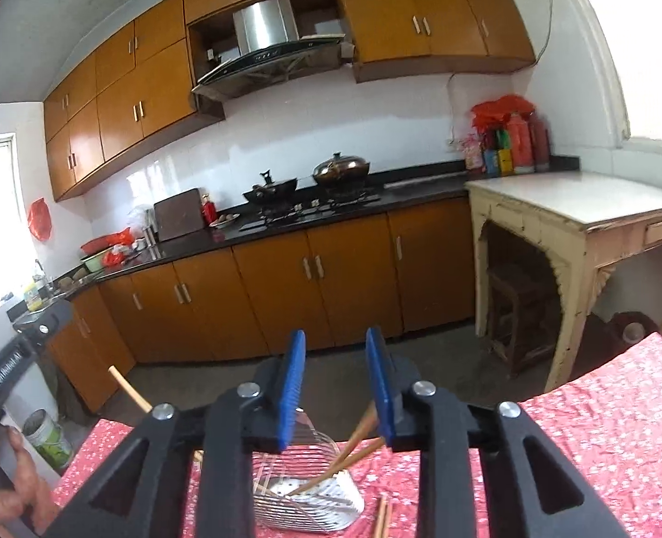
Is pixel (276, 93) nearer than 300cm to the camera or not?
yes
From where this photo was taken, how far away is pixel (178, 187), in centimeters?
169.7cm
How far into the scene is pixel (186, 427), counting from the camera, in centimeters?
6.3cm
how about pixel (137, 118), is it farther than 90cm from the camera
yes
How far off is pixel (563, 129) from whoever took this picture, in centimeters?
102.3cm
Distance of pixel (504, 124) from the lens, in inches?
48.1in
